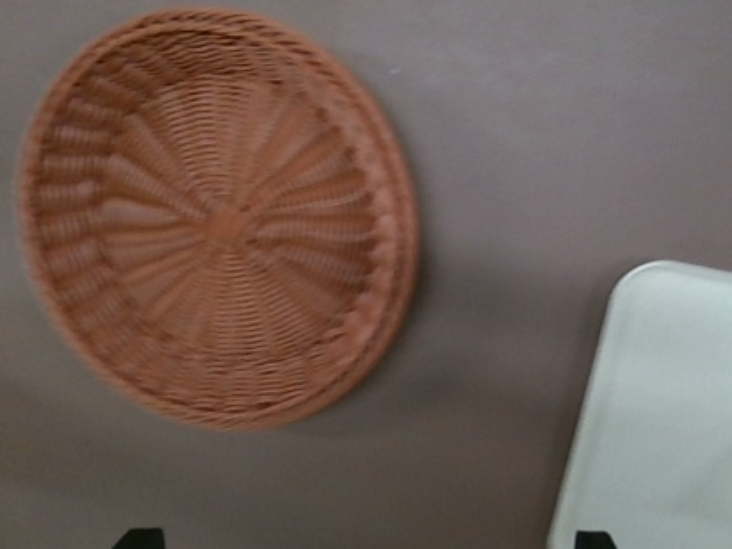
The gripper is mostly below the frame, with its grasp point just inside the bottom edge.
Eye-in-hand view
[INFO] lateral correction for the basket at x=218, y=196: left
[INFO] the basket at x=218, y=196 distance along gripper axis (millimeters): 371
